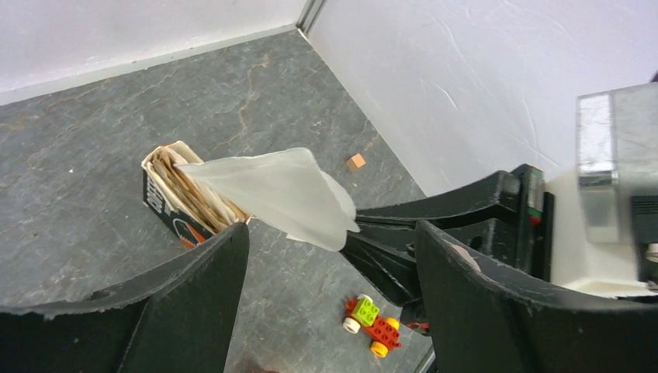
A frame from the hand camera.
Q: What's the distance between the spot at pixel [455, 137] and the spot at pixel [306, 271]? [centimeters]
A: ~40.9 cm
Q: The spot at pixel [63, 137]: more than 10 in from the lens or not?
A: yep
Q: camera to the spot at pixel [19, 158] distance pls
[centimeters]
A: ~44.2 cm
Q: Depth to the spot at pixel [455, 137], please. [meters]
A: ~0.700 m
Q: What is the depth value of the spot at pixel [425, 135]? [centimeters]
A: ~74.5 cm
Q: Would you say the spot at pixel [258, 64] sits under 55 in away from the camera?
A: yep
